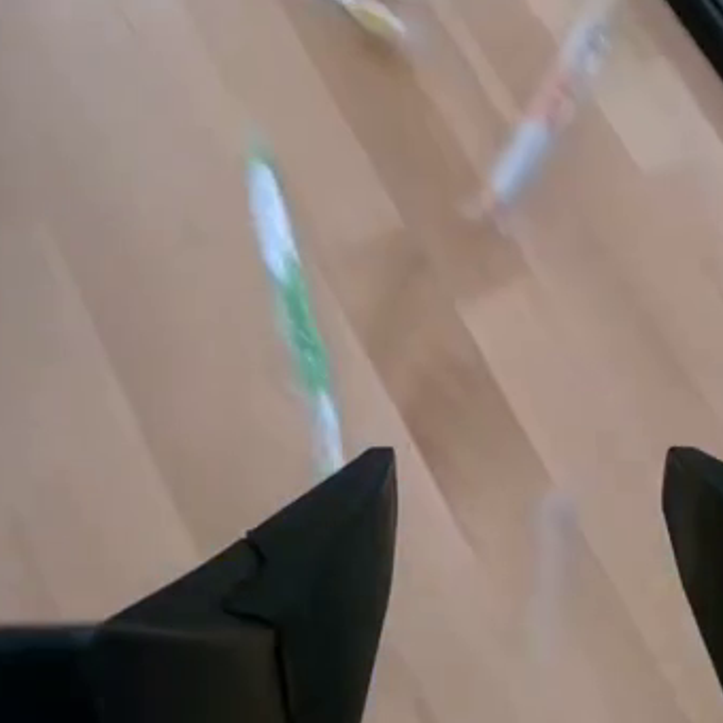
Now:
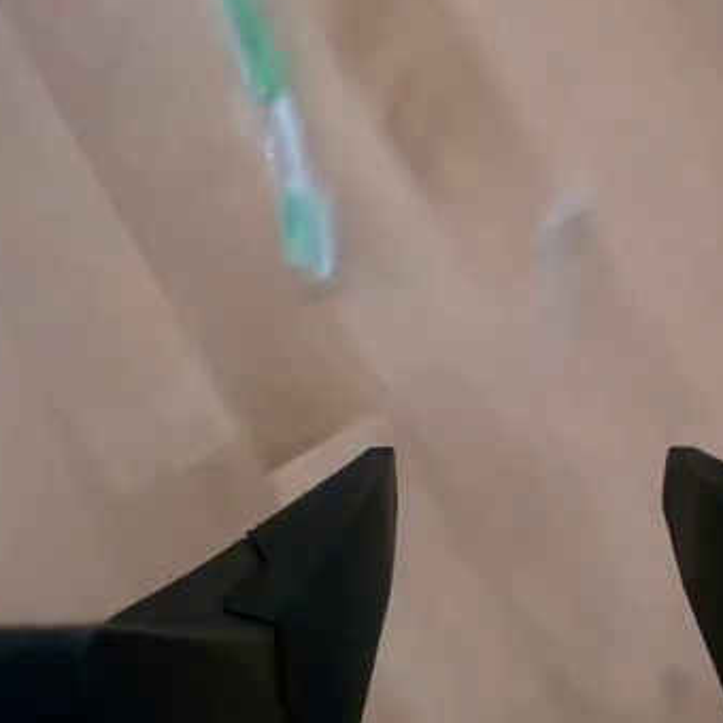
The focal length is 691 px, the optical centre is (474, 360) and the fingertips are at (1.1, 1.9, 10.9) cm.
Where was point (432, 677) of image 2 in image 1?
out of view
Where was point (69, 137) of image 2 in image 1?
[125, 410]
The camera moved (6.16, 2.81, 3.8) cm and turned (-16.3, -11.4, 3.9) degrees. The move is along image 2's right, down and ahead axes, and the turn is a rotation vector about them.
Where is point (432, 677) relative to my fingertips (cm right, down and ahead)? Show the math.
Match in image 1: out of view, so can't triangulate
Depth by eye ≈ 23.1 cm
Right of the camera = (x − centre x) × depth / focal length = (432 − 474) × 23.1 / 691 = -1.4 cm
Down from the camera = (y − centre y) × depth / focal length = (677 − 360) × 23.1 / 691 = 10.6 cm
Offset = (right, down, depth) − fingertips = (-1.4, 10.6, 23.1) − (1.1, 1.9, 10.9) = (-2.5, 8.7, 12.2) cm
Between the fingers? no
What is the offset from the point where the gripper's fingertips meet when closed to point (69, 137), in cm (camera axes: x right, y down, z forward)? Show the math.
Match in image 1: (125, 410)
Lens distortion: small
Without the rotation = (125, 410) rotated by (16.3, 11.4, -3.9) degrees = (278, 232)
Shift in x = 278 − 69 = 209 px
Pixels from centre = 278 − 474 = -196 px
Depth = (focal length × move right − pixels from centre × move ahead) / shift = (691 × 6.16 − (-196) × 3.8) / 209 = (4256.56 − (-744.8)) / 209 = 5001.36 / 209 = 23.9 cm
Right of the camera ≈ -14.2 cm
Down from the camera ≈ -7.8 cm
Offset = (right, down, depth) − fingertips = (-14.2, -7.8, 23.9) − (1.1, 1.9, 10.9) = (-15.3, -9.7, 13.0) cm
Between the fingers? no
